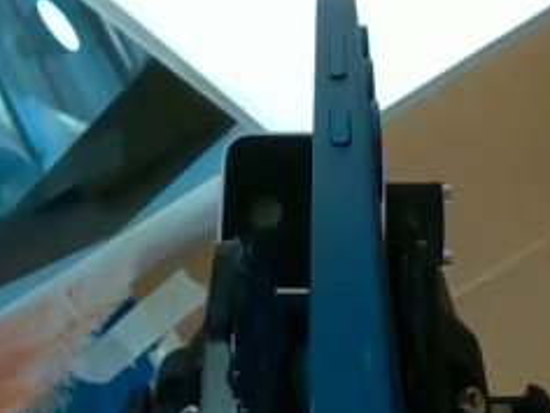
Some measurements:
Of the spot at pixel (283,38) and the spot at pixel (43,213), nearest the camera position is the spot at pixel (283,38).
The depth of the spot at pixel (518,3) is 79.4 centimeters.
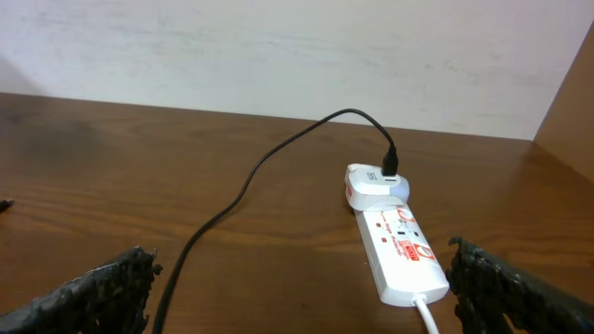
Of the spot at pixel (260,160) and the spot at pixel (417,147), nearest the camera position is the spot at pixel (260,160).
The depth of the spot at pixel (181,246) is 30.8 centimeters.
